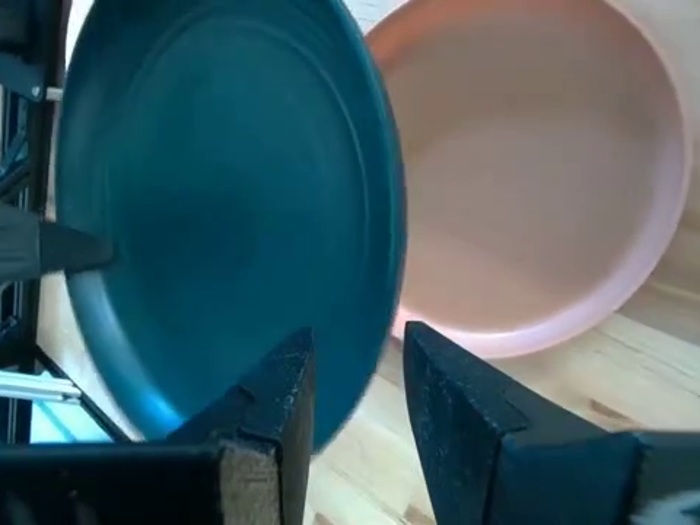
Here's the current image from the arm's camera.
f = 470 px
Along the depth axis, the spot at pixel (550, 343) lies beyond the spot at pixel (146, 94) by 4.3 cm.
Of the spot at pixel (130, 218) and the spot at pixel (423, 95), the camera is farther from the spot at pixel (423, 95).
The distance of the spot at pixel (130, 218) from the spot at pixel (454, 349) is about 18.9 cm.
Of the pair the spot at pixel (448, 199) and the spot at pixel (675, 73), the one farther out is the spot at pixel (448, 199).
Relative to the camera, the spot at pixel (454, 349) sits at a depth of 9.2 cm.
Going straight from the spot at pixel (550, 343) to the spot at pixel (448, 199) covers 9.2 cm.
